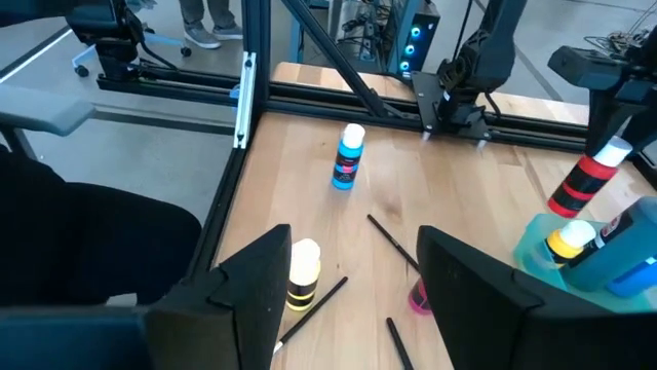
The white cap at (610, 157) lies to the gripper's right.
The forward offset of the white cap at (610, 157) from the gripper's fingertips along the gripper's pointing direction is 23 cm.
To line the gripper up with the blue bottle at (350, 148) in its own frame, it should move 2 cm to the right and 6 cm down.
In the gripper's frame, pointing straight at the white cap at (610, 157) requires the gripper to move down.
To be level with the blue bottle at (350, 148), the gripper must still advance 34 cm.
